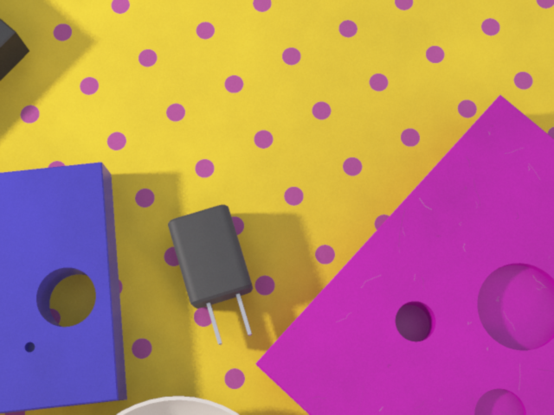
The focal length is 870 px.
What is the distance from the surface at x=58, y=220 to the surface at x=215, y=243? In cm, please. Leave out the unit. 6.6
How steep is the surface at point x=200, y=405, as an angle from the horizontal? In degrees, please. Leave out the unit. 59
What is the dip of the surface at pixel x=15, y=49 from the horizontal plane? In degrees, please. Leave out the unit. 90
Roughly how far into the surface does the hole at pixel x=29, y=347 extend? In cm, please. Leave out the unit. 0.5
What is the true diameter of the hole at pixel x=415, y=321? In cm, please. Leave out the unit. 1.6
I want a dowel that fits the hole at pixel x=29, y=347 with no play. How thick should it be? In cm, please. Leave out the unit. 0.4
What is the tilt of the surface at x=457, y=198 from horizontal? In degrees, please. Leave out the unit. 0
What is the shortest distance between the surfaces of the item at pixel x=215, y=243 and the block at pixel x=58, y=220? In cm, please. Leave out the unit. 2.5
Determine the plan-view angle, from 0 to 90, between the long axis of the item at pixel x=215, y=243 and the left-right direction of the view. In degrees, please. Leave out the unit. 73
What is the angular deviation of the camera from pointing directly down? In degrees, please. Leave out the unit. 12
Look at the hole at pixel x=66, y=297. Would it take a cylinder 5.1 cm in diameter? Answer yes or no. No.
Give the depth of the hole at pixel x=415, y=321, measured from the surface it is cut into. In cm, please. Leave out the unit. 1.5
